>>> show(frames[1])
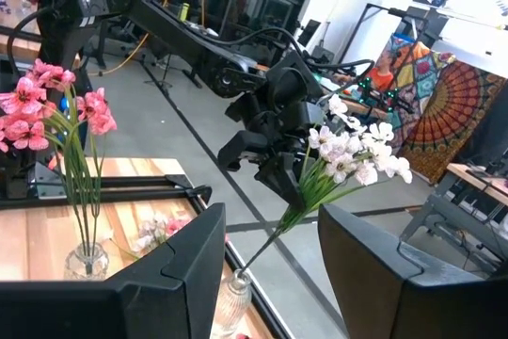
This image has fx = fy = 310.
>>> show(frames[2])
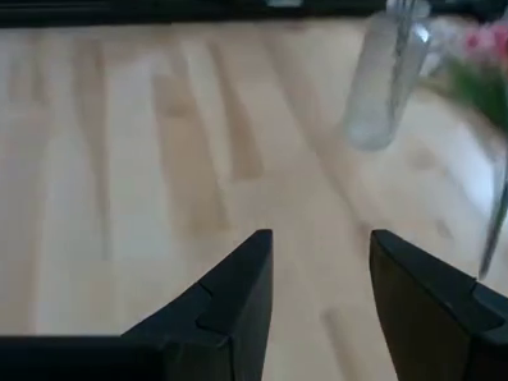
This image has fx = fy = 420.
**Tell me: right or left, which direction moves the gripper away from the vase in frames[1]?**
Right

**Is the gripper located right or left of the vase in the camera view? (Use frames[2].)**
Left

